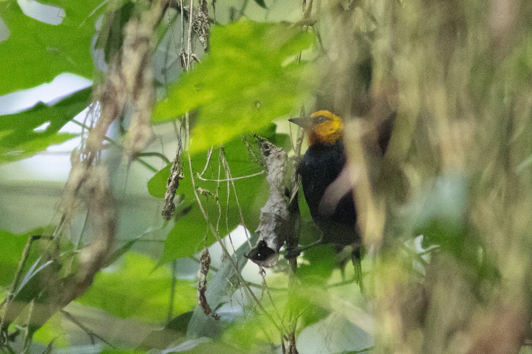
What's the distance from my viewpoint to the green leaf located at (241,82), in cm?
~47.1 cm
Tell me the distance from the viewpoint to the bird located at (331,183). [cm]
~60.2 cm
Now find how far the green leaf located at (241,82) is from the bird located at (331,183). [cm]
~16.6 cm
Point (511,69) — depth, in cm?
~43.4 cm
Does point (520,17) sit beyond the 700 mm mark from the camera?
No
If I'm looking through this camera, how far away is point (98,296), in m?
~0.810 m
